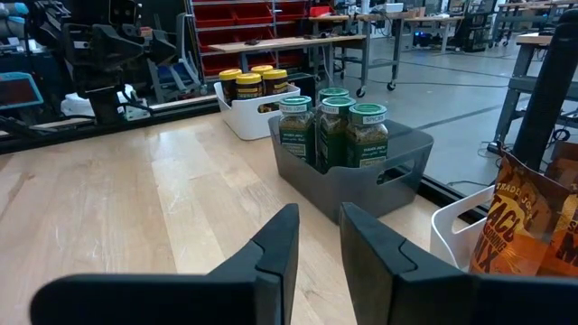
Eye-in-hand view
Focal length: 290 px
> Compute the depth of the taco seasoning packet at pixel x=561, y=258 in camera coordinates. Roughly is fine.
About 17 cm
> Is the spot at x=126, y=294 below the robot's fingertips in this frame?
Yes
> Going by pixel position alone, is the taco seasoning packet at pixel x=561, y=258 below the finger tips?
Yes
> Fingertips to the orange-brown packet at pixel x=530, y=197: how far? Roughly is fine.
About 16 cm
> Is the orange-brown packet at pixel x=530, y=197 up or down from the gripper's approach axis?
Down
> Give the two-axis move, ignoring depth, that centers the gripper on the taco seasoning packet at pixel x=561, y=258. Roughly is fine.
15 cm to the right, 6 cm down
